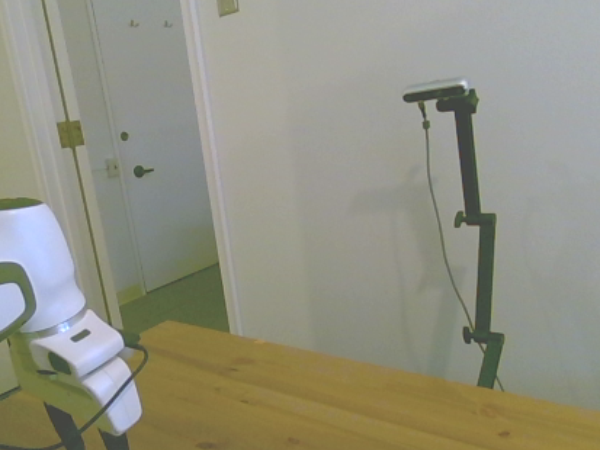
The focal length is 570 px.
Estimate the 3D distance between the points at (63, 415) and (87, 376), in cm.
15.8
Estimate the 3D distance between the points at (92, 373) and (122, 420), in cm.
6.0
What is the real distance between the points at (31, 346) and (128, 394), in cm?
11.3
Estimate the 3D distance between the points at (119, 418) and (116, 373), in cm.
4.7
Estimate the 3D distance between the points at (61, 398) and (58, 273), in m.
0.161
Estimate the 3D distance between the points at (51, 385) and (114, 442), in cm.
9.8
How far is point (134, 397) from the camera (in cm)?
61.3
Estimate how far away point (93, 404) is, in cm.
61.2
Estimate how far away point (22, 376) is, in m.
0.705
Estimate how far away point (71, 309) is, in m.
0.608
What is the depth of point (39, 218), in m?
0.576
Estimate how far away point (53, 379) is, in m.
0.659
